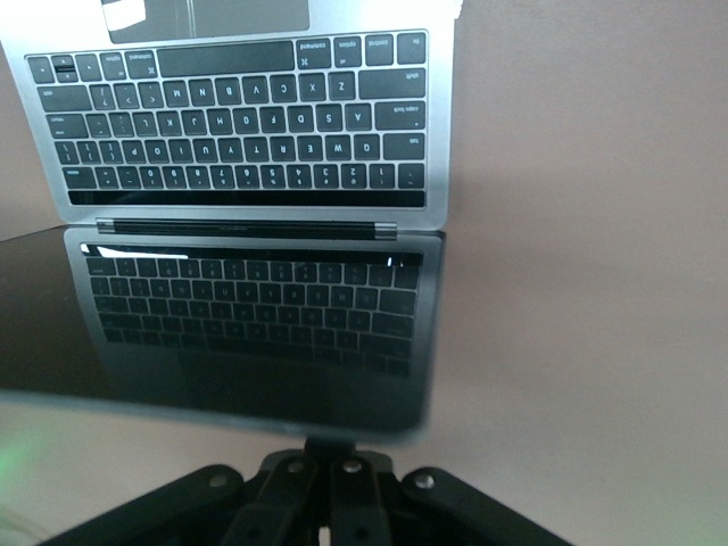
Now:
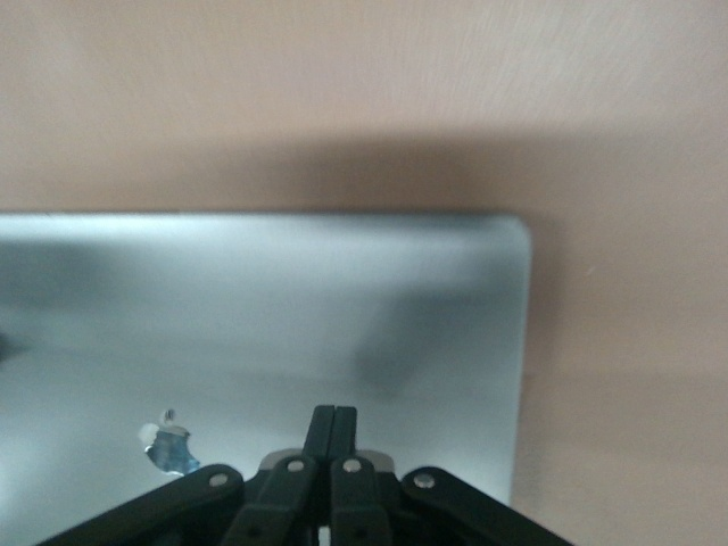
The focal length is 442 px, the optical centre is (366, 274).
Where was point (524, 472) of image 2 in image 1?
[464, 55]
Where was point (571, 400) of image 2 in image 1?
out of view
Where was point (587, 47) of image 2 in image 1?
out of view
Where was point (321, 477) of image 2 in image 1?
on the gripper
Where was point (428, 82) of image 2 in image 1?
out of view
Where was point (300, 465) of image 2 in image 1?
on the gripper
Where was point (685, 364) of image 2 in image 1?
out of view
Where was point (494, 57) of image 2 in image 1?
out of view
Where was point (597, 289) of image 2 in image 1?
out of view
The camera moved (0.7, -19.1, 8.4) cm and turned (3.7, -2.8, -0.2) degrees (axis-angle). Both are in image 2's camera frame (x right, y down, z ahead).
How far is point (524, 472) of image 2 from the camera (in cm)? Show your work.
Same point in image 1: (464, 55)
Lens distortion: small
Corrected for the turn = (464, 55) rotated by (-3.7, 2.8, 0.2) degrees = (484, 88)
Parallax in y = 88 - 472 = -384 px
Pixels from centre = 88 - 274 = -186 px
Depth = (focal length * move down - pixels from centre * move ahead) / parallax = (442 * (-19.1) - (-186) * 8.4) / (-384) = (-8442.2 - (-1562.4)) / (-384) = -6879.8 / (-384) = 17.9 cm
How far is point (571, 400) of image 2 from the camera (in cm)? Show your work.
Same point in image 1: out of view, so can't triangulate
Depth ≈ 16.2 cm
